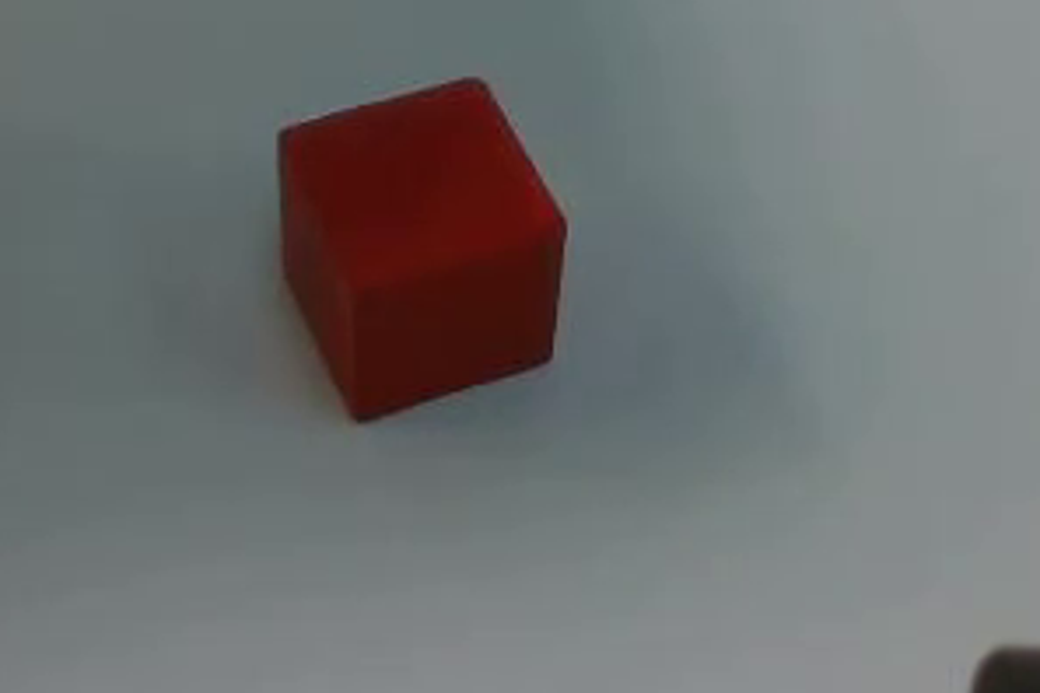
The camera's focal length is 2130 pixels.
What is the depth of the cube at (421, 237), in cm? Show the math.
Actual size: about 6.7 cm
Endpoints: (379, 104), (470, 387)
Size in pixels = sqrt((470 - 379)^2 + (387 - 104)^2) = 297 px
Distance from the camera = focal length * actual size / size in pixels = 2130 * 6.7 / 297 = 48.1 cm
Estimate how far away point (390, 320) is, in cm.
45.2
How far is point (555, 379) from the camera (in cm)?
48.5
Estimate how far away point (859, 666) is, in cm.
43.6
